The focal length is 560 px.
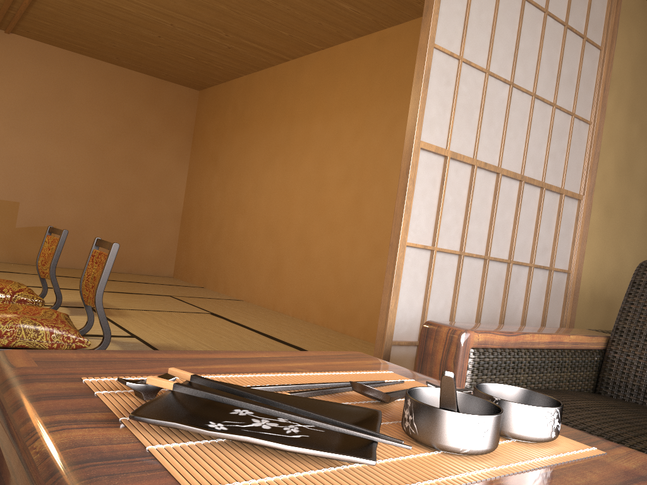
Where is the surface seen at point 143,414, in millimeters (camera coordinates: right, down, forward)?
(-132, 118, 411)

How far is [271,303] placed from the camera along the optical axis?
5.46 metres

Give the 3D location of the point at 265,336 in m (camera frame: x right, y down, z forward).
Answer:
(-0.40, 0.57, 3.88)

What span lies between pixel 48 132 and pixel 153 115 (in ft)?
4.14

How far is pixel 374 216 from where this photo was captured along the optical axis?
4.41 meters

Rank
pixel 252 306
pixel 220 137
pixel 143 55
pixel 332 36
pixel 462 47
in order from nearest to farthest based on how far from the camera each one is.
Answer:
1. pixel 462 47
2. pixel 332 36
3. pixel 252 306
4. pixel 143 55
5. pixel 220 137

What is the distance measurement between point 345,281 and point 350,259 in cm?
19

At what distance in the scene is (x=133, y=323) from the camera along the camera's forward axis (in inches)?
143

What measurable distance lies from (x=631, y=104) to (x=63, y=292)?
4197mm

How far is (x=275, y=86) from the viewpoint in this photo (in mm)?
5858

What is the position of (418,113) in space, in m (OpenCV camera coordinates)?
(0.27, -0.40, 1.61)

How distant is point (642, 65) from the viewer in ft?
8.17

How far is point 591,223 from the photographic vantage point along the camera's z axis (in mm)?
2351

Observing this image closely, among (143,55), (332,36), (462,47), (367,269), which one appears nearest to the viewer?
(462,47)

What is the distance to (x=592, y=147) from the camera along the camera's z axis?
220 cm

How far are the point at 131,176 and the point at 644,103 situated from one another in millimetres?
5902

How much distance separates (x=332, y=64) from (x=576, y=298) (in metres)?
3.57

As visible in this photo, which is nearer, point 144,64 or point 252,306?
point 252,306

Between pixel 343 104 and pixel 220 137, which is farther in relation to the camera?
pixel 220 137

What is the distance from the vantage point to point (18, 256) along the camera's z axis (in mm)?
6330

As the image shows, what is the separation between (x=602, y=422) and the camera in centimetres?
103

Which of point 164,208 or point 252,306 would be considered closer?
point 252,306

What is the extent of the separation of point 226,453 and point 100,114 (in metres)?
7.07
